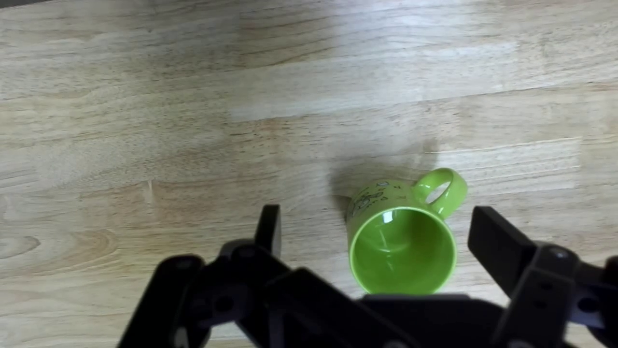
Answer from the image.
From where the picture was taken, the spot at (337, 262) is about 39 cm away.
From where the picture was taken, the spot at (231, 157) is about 37 cm away.
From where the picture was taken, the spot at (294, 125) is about 36 cm away.
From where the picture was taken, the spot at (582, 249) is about 37 cm away.
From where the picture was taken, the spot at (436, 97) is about 35 cm away.
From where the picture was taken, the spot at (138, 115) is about 37 cm away.
